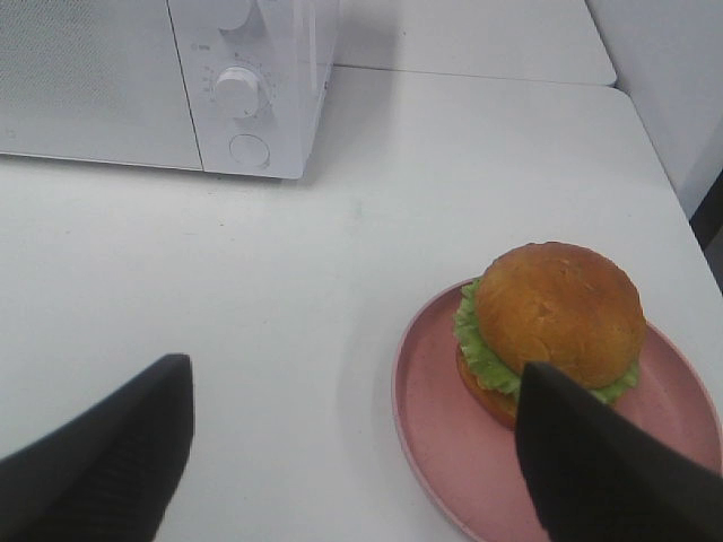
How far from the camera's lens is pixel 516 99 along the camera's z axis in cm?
63.7

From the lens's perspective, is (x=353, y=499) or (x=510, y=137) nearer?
(x=353, y=499)

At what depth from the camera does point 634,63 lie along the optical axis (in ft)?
2.141

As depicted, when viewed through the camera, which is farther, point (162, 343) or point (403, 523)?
point (162, 343)

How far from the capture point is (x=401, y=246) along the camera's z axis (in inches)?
18.88

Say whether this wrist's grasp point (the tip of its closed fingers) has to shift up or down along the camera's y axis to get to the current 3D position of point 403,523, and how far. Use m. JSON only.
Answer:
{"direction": "down", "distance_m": 0.126}

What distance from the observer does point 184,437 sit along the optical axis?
0.112 meters

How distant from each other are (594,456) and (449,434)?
0.283 m

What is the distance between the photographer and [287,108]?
461mm

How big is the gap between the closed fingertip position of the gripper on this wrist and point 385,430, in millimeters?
262

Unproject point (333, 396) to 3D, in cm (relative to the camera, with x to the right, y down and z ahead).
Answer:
(-2.0, 9.9, 38.3)

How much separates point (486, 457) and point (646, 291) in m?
0.204

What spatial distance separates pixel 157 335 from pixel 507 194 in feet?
1.075

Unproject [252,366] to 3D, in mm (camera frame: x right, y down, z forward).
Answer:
(-77, 81, 397)

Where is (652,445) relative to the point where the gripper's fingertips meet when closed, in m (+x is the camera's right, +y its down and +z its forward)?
(0.045, -0.001, -0.031)

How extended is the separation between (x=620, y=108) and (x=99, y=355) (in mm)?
569

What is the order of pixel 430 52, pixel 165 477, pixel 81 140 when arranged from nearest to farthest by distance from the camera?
pixel 165 477
pixel 81 140
pixel 430 52

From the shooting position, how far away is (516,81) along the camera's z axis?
2.174 feet

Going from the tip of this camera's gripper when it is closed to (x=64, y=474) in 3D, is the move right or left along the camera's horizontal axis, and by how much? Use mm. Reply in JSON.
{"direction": "left", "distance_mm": 37}

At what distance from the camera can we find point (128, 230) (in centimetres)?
48.5

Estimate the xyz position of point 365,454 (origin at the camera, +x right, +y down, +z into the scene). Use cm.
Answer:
(0.2, 12.8, 35.7)

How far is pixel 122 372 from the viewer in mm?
392

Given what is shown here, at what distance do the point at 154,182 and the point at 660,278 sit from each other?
0.448m

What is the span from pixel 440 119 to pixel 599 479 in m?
0.551

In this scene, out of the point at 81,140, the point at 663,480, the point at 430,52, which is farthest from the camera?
the point at 430,52

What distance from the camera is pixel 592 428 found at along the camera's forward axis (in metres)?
0.093

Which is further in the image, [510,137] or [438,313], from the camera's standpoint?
[510,137]
